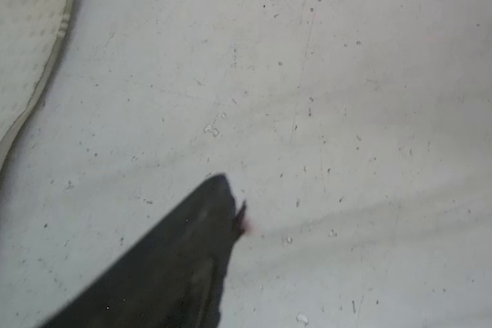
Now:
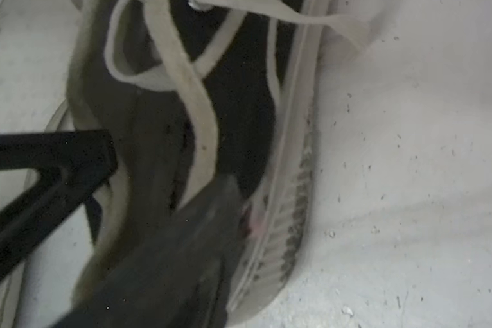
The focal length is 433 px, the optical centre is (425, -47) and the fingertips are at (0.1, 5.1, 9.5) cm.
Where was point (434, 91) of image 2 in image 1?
[393, 93]
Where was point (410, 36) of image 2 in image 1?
[372, 40]
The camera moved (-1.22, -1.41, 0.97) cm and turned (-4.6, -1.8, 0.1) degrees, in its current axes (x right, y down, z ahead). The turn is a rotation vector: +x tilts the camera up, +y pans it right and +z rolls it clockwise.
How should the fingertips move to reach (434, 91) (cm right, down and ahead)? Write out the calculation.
Match in image 1: (393, 93)
Lens distortion: small
With the camera's turn undone = (393, 93) rotated by (4.6, 1.8, -0.1) degrees = (407, 55)
Disparity in y = 55 - 91 = -36 px
Pixels from centre = 55 - (-47) = 102 px
Depth = (focal length * move down - pixels from centre * move ahead) / disparity = (433 * (-1.41) - 102 * 0.97) / (-36) = (-610.53 - 98.94) / (-36) = -709.47 / (-36) = 19.7 cm
Right of the camera: about 0.4 cm
Down from the camera: about 5.9 cm
From the fingertips = (right, down, depth) - fingertips = (0.4, 5.9, 19.7) - (0.1, 5.1, 9.5) = (0.3, 0.8, 10.2) cm
Between the fingers? no
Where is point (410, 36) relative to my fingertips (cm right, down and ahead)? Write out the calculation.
Match in image 1: (372, 40)
Lens distortion: small
With the camera's turn undone = (372, 40) rotated by (4.6, 1.8, -0.1) degrees = (386, 4)
Disparity in y = 4 - 36 = -32 px
Pixels from centre = 4 - (-47) = 51 px
Depth = (focal length * move down - pixels from centre * move ahead) / disparity = (433 * (-1.41) - 51 * 0.97) / (-32) = (-610.53 - 49.47) / (-32) = -660 / (-32) = 20.6 cm
Right of the camera: about -0.7 cm
Down from the camera: about 3.7 cm
From the fingertips = (right, down, depth) - fingertips = (-0.7, 3.7, 20.6) - (0.1, 5.1, 9.5) = (-0.8, -1.4, 11.1) cm
Between the fingers? no
